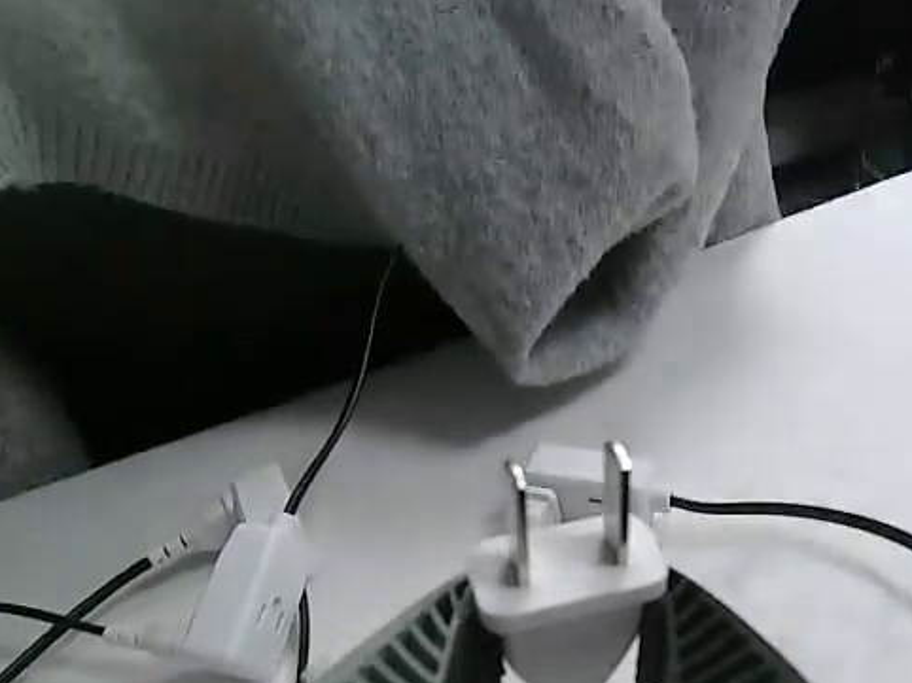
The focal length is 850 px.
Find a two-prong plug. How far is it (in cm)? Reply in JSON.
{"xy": [564, 591], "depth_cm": 11.3}
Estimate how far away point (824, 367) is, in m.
0.366
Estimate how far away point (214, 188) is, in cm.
35.3
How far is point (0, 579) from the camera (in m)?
0.319
